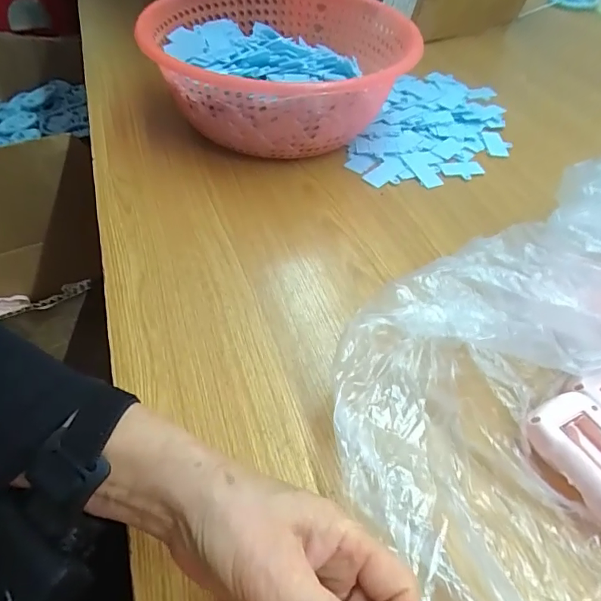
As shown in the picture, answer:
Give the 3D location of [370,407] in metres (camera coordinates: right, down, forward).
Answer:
(0.046, 0.073, 0.310)

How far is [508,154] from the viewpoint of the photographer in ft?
2.063

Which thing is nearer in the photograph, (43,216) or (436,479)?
(436,479)

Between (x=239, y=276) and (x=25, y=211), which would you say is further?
(x=25, y=211)

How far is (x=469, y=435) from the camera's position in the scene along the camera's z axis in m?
0.338

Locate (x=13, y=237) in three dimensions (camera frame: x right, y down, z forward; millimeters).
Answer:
(-579, -126, 891)

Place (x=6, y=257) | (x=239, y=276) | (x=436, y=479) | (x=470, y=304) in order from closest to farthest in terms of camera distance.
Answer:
(x=436, y=479) < (x=470, y=304) < (x=239, y=276) < (x=6, y=257)

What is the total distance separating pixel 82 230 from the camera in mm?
865

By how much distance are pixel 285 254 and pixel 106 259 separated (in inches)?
6.66

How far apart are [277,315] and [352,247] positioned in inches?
4.67

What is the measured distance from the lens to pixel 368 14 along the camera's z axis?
2.181 ft

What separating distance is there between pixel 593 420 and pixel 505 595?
146 mm

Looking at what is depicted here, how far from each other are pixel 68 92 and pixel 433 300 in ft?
4.778

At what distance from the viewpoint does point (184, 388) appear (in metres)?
0.340

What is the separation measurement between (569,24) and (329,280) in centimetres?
106.7

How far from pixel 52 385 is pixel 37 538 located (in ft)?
0.250

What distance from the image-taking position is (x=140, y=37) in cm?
47.7

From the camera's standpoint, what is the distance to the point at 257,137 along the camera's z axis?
50.8 centimetres

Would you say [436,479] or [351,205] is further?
[351,205]

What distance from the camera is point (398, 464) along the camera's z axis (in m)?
0.280

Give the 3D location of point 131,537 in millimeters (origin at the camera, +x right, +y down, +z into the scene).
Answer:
(-102, 142, 269)

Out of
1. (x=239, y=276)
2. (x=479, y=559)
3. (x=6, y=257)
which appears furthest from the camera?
(x=6, y=257)

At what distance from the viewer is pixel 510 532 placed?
290 mm
